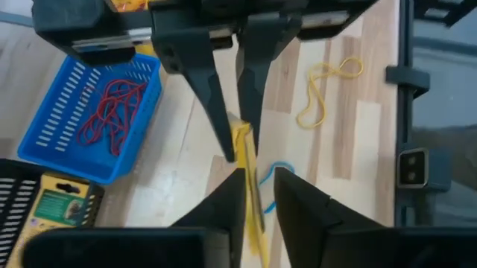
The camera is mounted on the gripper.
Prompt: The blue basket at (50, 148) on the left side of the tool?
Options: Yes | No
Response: Yes

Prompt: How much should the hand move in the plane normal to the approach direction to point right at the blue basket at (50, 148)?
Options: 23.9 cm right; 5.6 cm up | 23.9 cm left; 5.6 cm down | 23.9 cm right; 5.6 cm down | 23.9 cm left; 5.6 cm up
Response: 23.9 cm left; 5.6 cm down

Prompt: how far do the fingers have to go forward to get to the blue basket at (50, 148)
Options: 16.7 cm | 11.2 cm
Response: 16.7 cm

